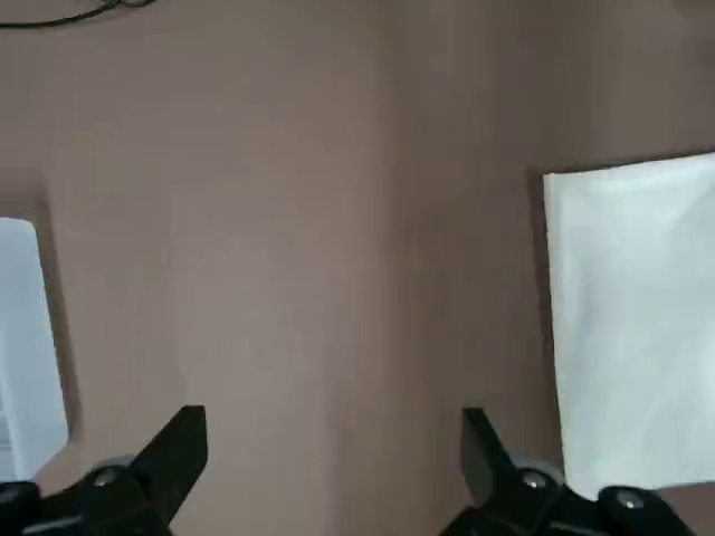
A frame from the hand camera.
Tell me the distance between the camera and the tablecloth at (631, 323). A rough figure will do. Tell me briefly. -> 60 cm from the camera.
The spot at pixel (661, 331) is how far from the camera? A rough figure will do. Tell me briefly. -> The depth is 60 cm.
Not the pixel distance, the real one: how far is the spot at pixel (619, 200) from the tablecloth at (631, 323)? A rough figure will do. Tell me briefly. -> approx 17 cm
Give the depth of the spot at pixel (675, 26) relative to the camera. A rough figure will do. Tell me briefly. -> Estimated at 57 cm.
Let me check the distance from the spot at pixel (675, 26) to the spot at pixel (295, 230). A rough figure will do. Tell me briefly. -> approx 57 cm
